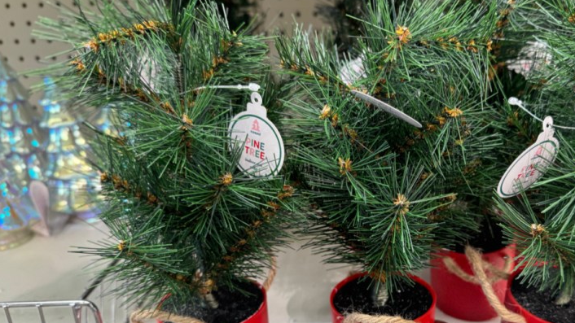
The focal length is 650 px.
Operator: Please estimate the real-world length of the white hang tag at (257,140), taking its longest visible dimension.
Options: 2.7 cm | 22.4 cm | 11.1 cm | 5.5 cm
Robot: 5.5 cm
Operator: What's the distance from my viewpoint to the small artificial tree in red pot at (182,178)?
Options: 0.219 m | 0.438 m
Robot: 0.438 m
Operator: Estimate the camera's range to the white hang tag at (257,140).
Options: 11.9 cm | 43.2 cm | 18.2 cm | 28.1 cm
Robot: 43.2 cm
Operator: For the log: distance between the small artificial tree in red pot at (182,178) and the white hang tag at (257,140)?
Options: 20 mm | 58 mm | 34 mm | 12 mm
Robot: 58 mm
